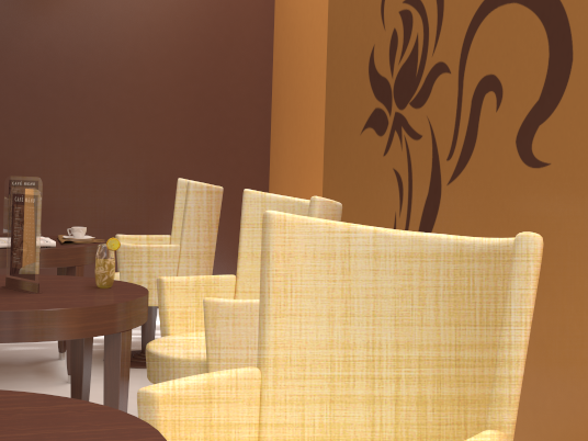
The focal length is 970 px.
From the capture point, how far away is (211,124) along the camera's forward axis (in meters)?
6.78

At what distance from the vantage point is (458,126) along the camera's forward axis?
138 inches

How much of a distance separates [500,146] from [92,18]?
410cm

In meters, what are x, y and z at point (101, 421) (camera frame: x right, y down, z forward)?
(-0.32, 0.34, 1.68)

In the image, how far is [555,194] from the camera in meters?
2.80

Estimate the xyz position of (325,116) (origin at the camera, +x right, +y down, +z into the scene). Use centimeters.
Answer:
(17, -58, 539)

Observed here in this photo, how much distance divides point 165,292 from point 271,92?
3367 millimetres

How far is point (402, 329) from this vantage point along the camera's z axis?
2097mm

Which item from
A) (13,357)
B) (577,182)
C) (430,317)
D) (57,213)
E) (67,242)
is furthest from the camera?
(57,213)

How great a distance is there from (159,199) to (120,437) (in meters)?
5.20

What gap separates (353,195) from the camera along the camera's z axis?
482 centimetres

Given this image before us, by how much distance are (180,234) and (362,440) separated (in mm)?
3786

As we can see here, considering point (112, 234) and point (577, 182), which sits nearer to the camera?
point (577, 182)

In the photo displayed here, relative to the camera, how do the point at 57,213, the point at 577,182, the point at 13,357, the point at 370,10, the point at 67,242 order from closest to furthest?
the point at 577,182
the point at 370,10
the point at 67,242
the point at 13,357
the point at 57,213

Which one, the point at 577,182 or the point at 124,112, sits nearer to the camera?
the point at 577,182

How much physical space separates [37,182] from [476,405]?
368cm

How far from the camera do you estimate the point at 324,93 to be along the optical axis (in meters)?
5.42

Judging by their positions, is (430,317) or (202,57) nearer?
(430,317)

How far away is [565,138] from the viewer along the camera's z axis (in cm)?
274

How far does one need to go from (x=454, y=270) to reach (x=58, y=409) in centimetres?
82

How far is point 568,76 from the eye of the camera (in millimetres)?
2720

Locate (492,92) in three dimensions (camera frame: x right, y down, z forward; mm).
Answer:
(665, -429, 3228)

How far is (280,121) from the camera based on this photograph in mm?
6570
